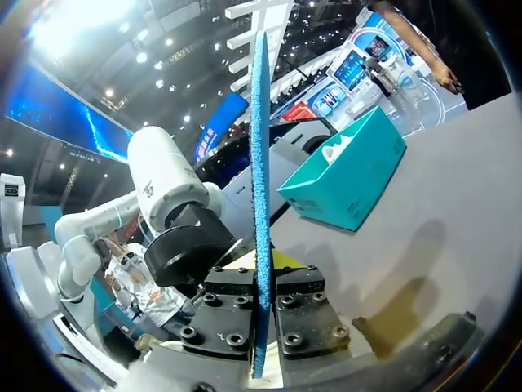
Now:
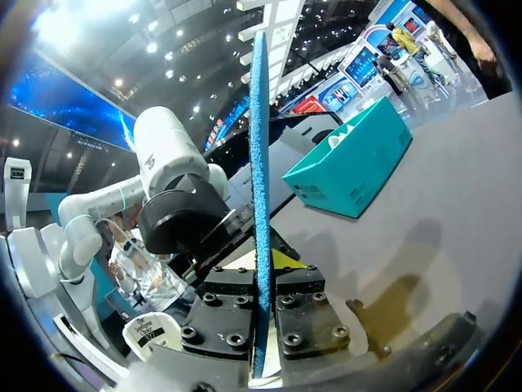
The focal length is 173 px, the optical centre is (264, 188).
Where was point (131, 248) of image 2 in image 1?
[128, 263]
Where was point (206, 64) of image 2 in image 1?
[196, 72]
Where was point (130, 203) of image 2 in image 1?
[125, 221]
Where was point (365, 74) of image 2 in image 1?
[354, 78]
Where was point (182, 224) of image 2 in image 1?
[191, 260]
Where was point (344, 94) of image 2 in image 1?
[333, 98]
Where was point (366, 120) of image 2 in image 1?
[361, 132]
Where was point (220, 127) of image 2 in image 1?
[211, 136]
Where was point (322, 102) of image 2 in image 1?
[312, 107]
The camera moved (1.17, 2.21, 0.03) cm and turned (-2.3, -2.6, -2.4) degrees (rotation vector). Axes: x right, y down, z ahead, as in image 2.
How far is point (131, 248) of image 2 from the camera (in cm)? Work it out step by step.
Same point in image 1: (128, 263)
Lens distortion: too large to triangulate
Estimated depth ≈ 104.1 cm
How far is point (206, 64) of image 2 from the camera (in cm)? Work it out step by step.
Same point in image 1: (196, 72)
Lens distortion: too large to triangulate
Estimated depth ≈ 426.4 cm
